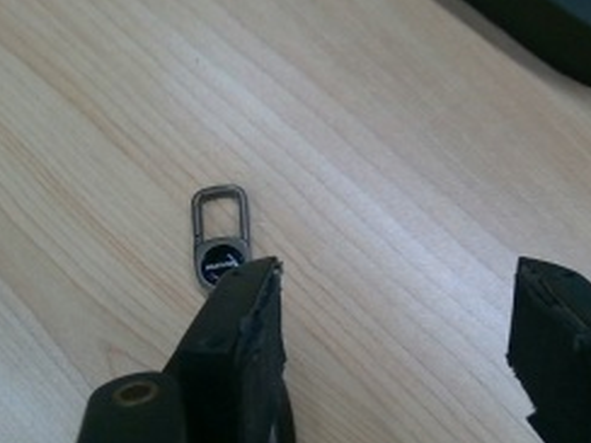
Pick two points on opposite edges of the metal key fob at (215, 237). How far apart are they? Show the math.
Physical size ≈ 2.0 cm
Edge pixels: (194, 237), (248, 237)
Apparent size = 248 - 194 = 54 px
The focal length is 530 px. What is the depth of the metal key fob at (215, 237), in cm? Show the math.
Distance = focal length · physical size / apparent size = 530 · 2.0 / 54 = 19.6 cm
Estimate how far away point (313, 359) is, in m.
0.195
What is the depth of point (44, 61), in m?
0.218
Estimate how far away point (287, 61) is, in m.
0.220
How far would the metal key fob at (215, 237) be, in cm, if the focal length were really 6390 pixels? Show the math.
Distance = focal length · physical size / apparent size = 6390 · 2.0 / 54 = 236.7 cm
